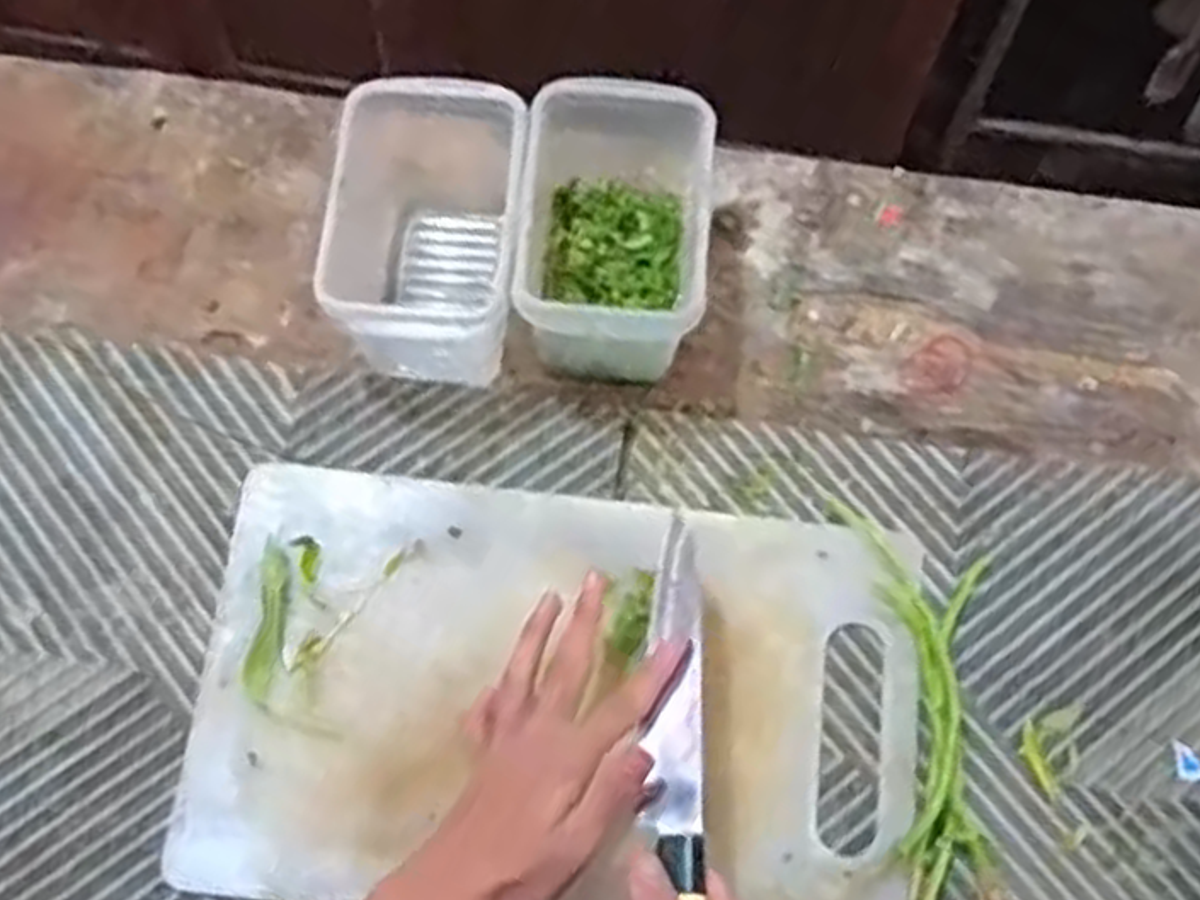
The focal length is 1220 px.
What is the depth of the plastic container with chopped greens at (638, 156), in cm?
72.4
